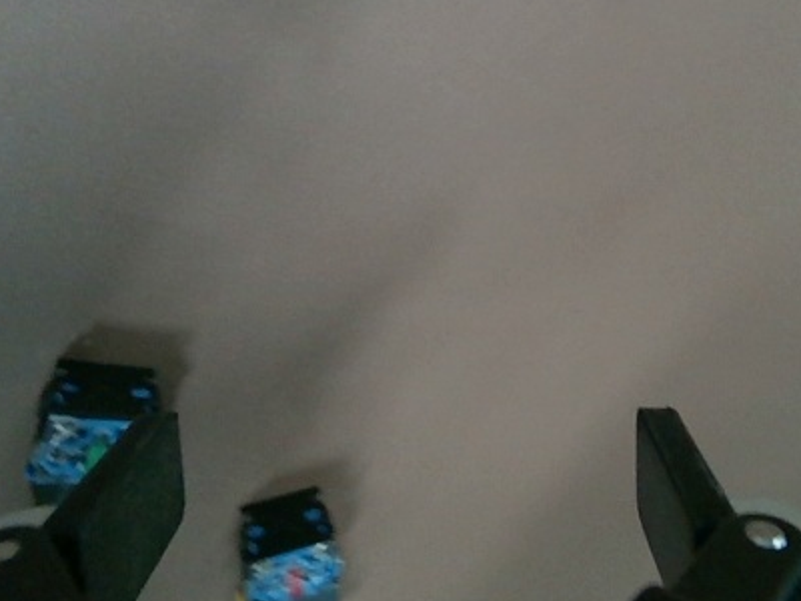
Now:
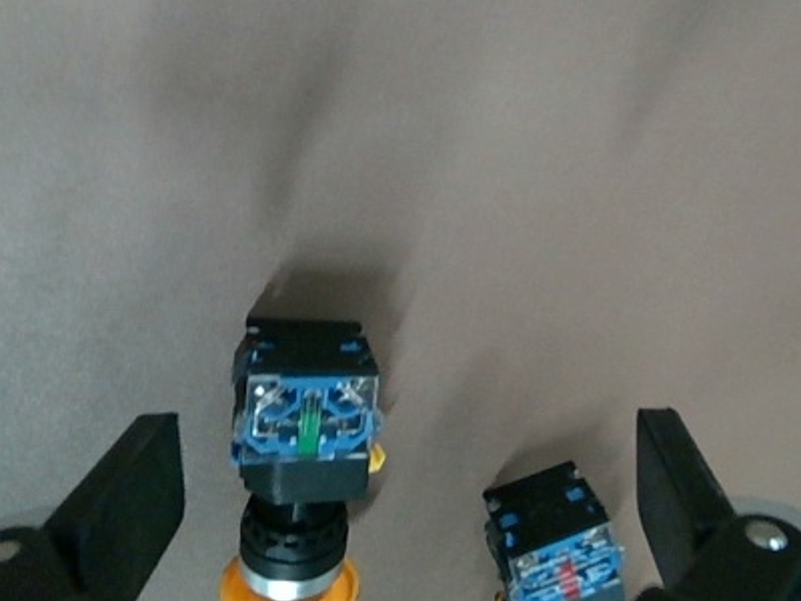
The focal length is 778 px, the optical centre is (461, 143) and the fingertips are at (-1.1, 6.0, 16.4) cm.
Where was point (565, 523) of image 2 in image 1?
[299, 538]
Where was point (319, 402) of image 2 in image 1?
[106, 438]
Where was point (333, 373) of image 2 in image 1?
[121, 417]
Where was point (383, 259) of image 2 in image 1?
[182, 321]
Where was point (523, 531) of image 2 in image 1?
[265, 542]
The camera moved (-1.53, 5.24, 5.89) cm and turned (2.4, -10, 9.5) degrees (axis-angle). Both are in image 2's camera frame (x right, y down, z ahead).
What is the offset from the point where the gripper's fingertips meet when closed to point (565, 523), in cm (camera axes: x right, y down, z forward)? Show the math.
In image 1: (299, 538)
Lens distortion: small
Without the rotation = (299, 538) rotated by (-2.4, 10, -9.5) degrees = (505, 585)
Shift in y = 585 - 523 = 62 px
Pixels from centre = 585 - 143 = 442 px
Depth = (focal length · move down - pixels from centre · move ahead) / shift = (778 · 5.24 - 442 · 5.89) / 62 = (4076.72 - 2603.38) / 62 = 1473.34 / 62 = 23.8 cm
Right of the camera = (x - centre x) · depth / focal length = (565 - 461) · 23.8 / 778 = 3.2 cm
Down from the camera = (y - centre y) · depth / focal length = (523 - 143) · 23.8 / 778 = 11.6 cm
Offset = (right, down, depth) - fingertips = (3.2, 11.6, 23.8) - (-1.1, 6.0, 16.4) = (4.3, 5.6, 7.4) cm
Between the fingers? no
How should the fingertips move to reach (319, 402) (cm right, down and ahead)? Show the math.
In image 1: (106, 438)
Lens distortion: small
Without the rotation = (106, 438) rotated by (-2.4, 10, -9.5) degrees = (307, 500)
Shift in y = 500 - 402 = 98 px
Pixels from centre = 500 - 143 = 357 px
Depth = (focal length · move down - pixels from centre · move ahead) / shift = (778 · 5.24 - 357 · 5.89) / 98 = (4076.72 - 2102.73) / 98 = 1973.99 / 98 = 20.1 cm
Right of the camera = (x - centre x) · depth / focal length = (319 - 461) · 20.1 / 778 = -3.7 cm
Down from the camera = (y - centre y) · depth / focal length = (402 - 143) · 20.1 / 778 = 6.7 cm
Offset = (right, down, depth) - fingertips = (-3.7, 6.7, 20.1) - (-1.1, 6.0, 16.4) = (-2.6, 0.7, 3.7) cm
Between the fingers? no
